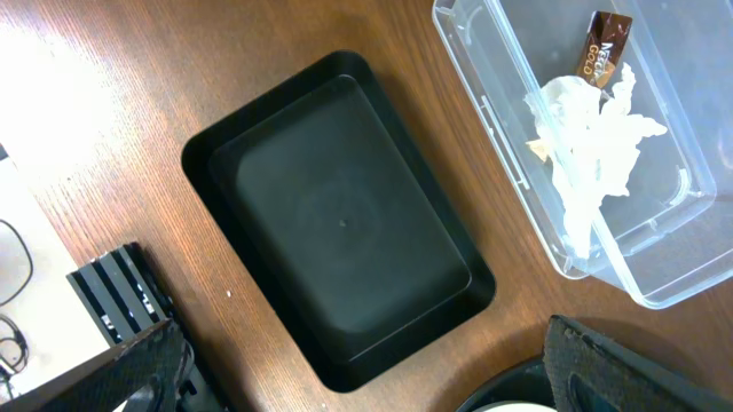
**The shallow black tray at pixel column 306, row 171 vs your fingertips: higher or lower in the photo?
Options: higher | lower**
higher

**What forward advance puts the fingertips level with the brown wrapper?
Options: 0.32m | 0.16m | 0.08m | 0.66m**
0.32m

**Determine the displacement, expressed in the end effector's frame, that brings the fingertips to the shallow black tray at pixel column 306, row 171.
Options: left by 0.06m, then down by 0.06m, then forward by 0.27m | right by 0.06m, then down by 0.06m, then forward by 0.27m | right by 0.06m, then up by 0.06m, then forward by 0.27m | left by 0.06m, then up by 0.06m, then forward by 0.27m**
left by 0.06m, then down by 0.06m, then forward by 0.27m

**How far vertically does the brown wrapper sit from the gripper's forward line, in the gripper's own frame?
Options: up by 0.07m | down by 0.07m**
up by 0.07m

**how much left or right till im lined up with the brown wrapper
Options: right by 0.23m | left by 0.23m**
right by 0.23m

